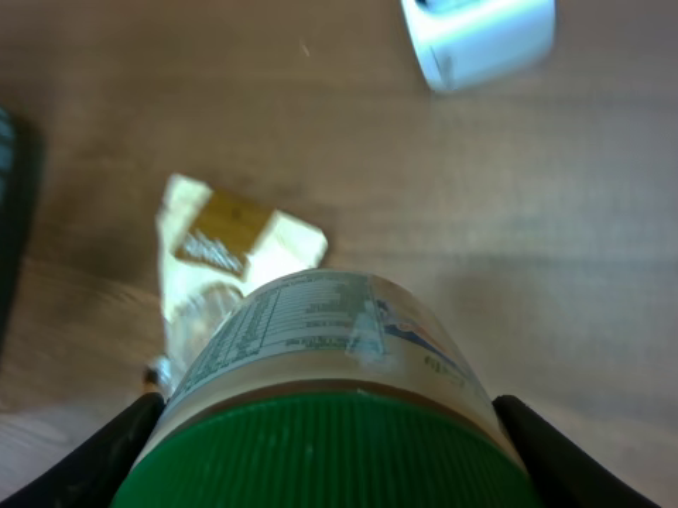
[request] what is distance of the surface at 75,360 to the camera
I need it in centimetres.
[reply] 46 cm.
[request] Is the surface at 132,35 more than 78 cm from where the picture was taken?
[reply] No.
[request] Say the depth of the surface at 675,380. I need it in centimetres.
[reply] 28 cm.
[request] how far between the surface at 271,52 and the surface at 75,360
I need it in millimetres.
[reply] 360 mm.
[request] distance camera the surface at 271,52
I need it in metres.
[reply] 0.41 m.
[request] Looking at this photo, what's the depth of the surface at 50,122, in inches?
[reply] 20 in.
